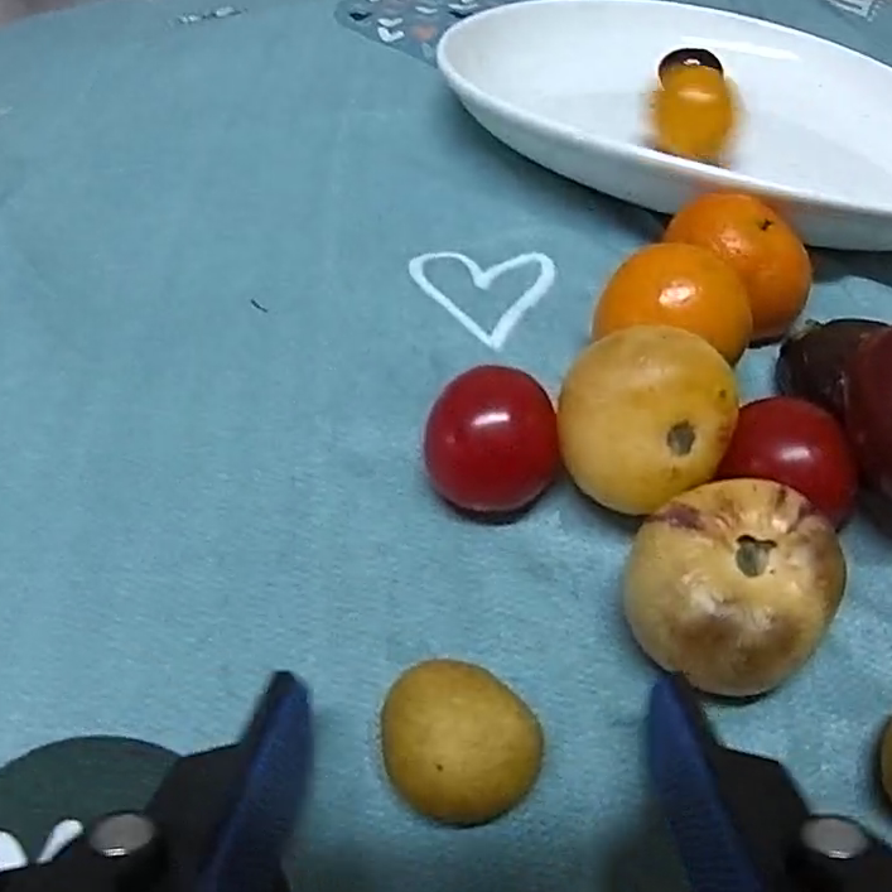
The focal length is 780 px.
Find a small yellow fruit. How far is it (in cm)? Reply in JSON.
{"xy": [462, 742], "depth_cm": 11.1}
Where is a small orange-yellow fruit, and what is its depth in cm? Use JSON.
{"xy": [690, 114], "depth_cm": 26.3}
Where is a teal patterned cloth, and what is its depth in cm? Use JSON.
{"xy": [34, 446], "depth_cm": 17.3}
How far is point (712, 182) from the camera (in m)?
0.209
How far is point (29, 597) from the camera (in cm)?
14.6
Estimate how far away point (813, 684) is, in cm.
13.8
